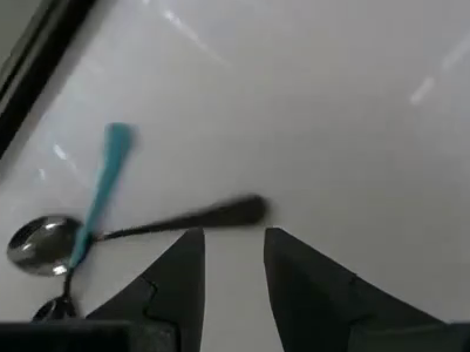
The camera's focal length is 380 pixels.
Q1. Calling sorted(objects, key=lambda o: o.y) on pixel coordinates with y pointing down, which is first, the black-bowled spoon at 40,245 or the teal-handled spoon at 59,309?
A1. the black-bowled spoon

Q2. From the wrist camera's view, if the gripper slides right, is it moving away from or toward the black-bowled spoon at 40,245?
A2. away from

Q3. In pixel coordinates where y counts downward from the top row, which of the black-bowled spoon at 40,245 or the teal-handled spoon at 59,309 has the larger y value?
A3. the teal-handled spoon

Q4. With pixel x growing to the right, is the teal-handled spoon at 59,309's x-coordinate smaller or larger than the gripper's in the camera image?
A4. smaller

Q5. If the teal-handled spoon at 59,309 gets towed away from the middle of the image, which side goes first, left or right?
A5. left

